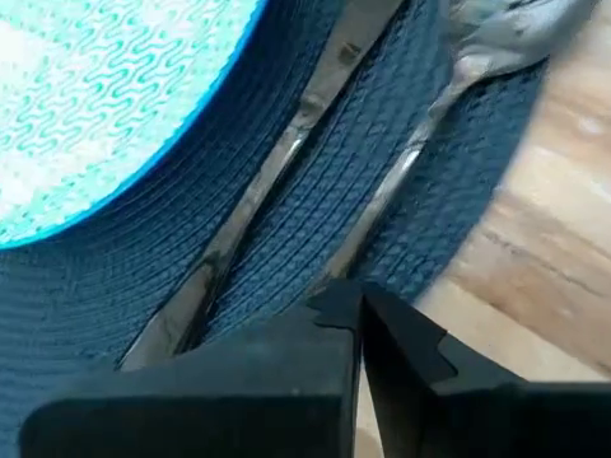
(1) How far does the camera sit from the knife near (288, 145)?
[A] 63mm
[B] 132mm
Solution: B
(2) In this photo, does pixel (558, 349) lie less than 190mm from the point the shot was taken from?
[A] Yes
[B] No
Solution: A
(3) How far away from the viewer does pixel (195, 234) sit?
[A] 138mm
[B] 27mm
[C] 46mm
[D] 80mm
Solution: A
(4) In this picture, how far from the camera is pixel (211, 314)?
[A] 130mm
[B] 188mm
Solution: A
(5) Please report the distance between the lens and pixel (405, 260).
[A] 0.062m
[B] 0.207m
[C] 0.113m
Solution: C
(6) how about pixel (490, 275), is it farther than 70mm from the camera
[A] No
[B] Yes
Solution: B
